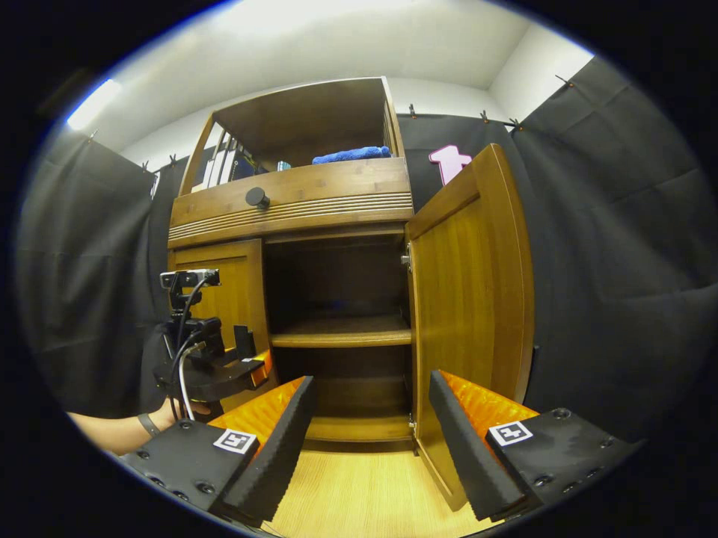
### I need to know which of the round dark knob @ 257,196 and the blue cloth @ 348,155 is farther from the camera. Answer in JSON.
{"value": "blue cloth"}

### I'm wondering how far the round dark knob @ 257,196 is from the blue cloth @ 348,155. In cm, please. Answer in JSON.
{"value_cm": 23.4}

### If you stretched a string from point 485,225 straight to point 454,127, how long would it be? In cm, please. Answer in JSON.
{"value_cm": 113.2}

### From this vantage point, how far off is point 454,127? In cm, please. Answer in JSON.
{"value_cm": 92.7}

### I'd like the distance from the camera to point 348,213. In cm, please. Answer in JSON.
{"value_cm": 44.7}

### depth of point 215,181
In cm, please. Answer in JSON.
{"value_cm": 57.0}

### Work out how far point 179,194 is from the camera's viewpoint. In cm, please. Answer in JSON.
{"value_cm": 51.3}

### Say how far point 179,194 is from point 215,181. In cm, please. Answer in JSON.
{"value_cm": 11.9}

